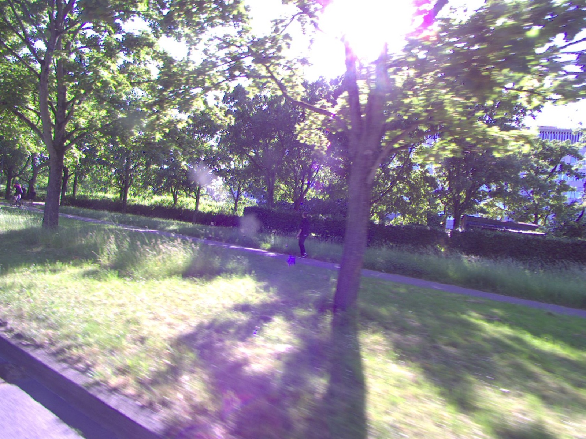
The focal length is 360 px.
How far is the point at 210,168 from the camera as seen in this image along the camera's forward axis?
3037cm

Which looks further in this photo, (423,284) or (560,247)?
(560,247)

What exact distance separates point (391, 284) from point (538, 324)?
347 cm

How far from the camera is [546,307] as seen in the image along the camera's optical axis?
10001mm

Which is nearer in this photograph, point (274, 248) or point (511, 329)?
point (511, 329)

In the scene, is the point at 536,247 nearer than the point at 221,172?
Yes

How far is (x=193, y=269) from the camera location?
7.56 meters

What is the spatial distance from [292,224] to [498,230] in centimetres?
1454

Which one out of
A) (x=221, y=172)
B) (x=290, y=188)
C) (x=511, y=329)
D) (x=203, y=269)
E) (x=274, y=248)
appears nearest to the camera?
(x=511, y=329)

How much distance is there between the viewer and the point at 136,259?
7417mm

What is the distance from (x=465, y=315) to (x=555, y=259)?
17250 mm

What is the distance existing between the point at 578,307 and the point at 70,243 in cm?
1401

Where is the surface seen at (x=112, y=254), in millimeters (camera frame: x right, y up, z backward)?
(-3799, -713, -7584)

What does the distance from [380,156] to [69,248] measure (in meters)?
7.45

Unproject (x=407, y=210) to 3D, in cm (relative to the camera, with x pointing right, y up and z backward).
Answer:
(1100, 87, -3478)

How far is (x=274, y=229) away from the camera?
24.9 meters

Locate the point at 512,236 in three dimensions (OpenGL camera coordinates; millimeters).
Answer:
(12743, -963, -20961)

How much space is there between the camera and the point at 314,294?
23.5 feet

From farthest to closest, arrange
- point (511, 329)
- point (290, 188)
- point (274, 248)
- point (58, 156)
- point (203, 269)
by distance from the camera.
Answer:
point (290, 188) > point (274, 248) > point (58, 156) > point (203, 269) > point (511, 329)

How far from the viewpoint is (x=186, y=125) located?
26.9 ft

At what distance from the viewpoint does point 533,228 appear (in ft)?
84.6

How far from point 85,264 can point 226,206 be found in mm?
34758

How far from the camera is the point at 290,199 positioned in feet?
134
